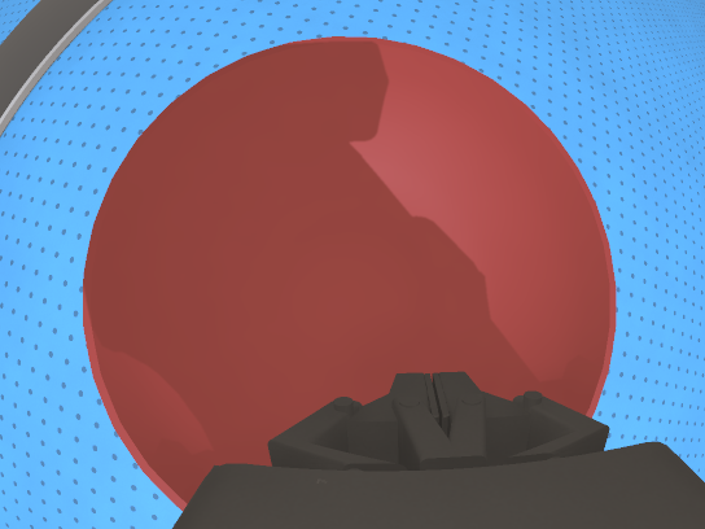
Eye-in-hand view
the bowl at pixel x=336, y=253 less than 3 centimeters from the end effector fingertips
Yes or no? No.
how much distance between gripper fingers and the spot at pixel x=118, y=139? Roughly 17.1 centimeters.
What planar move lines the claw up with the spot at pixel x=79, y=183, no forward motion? Left 15.3 centimeters; up 7.7 centimeters.
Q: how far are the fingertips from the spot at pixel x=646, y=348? Roughly 13.8 centimeters.
